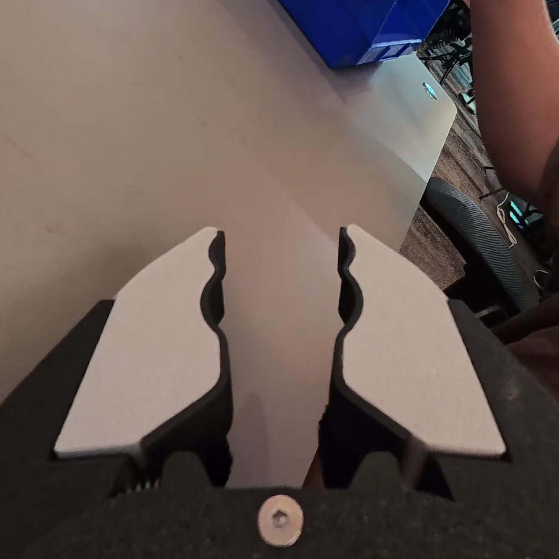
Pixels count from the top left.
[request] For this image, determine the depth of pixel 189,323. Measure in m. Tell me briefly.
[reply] Pixel 189,323 appears at a camera distance of 0.086 metres.
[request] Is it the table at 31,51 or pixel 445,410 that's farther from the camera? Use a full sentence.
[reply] Of the table at 31,51 and pixel 445,410, the more distant from the viewpoint is the table at 31,51.
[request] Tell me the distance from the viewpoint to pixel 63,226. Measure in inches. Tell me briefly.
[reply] In camera coordinates, pixel 63,226 has a depth of 6.7 inches.
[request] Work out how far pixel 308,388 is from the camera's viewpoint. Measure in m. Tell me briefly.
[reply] Measured from the camera, pixel 308,388 is 0.216 metres away.
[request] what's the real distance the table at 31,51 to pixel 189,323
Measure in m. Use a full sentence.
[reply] A straight line from the table at 31,51 to pixel 189,323 would be 0.204 metres long.
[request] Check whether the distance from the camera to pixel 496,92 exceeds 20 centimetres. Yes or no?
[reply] yes
